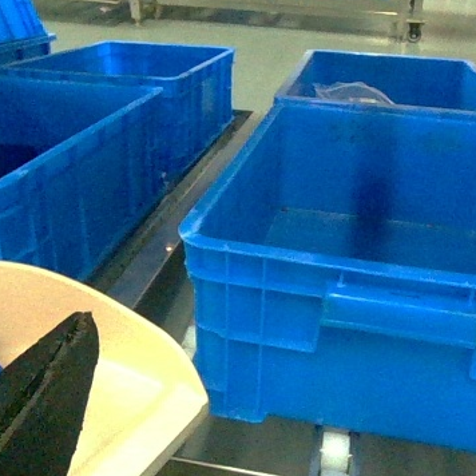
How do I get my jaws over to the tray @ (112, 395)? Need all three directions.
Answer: The move is 9.0 cm left, 15.6 cm down and 11.7 cm forward.
